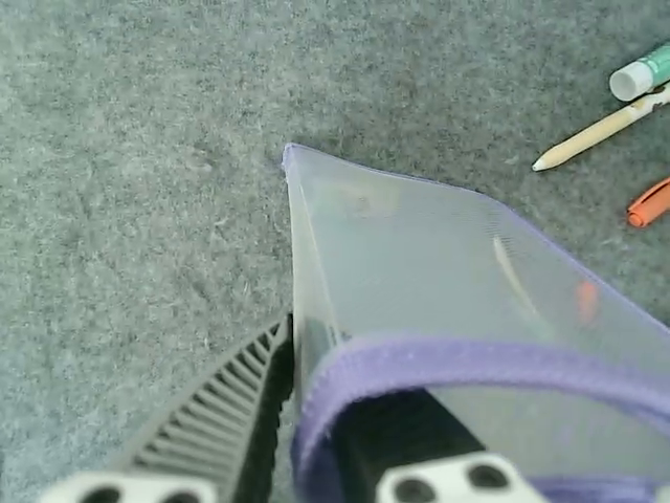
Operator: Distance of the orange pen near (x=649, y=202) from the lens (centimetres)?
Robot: about 30cm
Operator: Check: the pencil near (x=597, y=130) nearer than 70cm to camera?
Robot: yes
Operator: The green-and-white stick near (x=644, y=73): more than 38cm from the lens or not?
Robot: no
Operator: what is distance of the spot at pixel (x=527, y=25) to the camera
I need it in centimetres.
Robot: about 30cm
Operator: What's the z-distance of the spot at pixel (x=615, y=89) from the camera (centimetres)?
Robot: about 30cm
